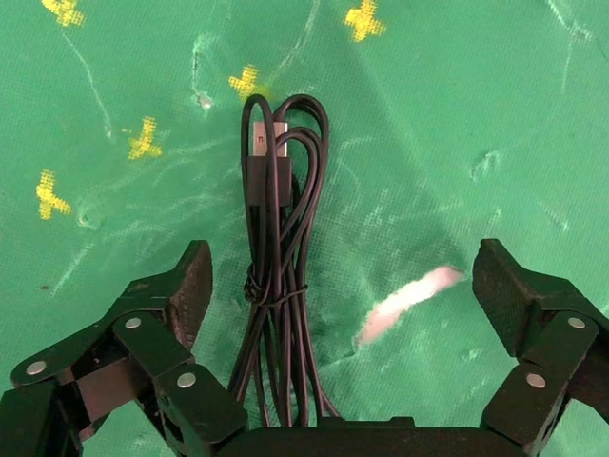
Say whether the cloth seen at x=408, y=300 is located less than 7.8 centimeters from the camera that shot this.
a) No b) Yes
a
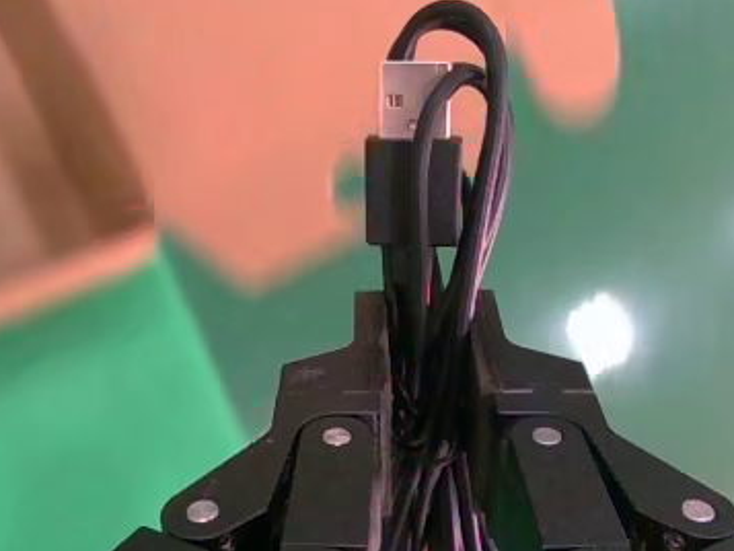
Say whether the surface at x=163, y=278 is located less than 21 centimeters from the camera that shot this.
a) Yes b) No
b
